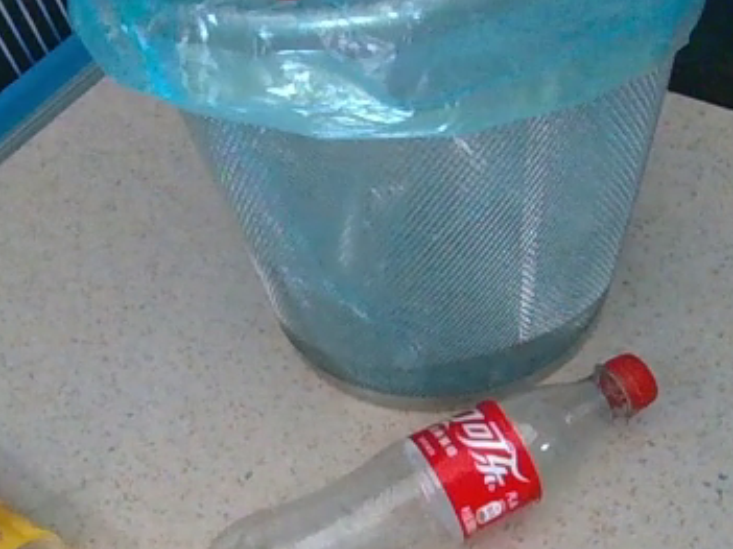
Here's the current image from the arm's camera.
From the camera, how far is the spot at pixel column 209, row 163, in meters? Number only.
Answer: 0.379
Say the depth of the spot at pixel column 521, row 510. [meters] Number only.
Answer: 0.414
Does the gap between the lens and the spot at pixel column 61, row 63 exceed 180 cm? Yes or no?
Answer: no
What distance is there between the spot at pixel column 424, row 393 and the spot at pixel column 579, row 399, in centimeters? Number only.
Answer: 8.5
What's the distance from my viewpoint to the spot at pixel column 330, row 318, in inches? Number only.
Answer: 16.8
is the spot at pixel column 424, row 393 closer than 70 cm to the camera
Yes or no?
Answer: yes
